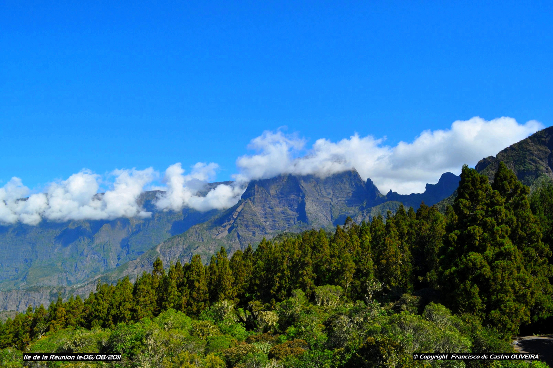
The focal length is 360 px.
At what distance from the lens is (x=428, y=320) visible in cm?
3306

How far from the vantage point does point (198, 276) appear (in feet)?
249

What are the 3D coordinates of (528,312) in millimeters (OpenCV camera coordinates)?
(25596, 13014, 37094)

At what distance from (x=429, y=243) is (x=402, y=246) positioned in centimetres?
479

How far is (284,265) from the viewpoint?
71.9 m

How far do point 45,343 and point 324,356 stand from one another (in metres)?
38.4

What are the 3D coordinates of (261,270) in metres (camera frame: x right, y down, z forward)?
(-3.27, 18.13, 77.06)

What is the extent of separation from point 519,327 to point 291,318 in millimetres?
26440

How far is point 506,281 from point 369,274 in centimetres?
2878

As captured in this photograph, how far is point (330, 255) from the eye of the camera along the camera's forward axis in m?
72.9

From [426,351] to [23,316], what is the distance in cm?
8038

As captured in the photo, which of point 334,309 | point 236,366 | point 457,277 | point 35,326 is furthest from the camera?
point 35,326

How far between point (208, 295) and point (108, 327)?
60.8 feet

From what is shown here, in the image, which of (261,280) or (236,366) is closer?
(236,366)

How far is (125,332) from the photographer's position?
42219 millimetres

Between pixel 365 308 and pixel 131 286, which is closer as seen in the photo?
pixel 365 308

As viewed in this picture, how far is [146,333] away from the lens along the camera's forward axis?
128 feet

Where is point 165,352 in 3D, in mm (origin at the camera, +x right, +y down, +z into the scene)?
(-10763, 16301, 35375)

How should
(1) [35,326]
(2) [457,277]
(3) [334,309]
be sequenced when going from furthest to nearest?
(1) [35,326], (3) [334,309], (2) [457,277]

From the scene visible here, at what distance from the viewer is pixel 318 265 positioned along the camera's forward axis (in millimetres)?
72500

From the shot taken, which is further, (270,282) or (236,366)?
(270,282)

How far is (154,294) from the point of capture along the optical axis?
71.7 m

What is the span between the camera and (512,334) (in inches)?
1448
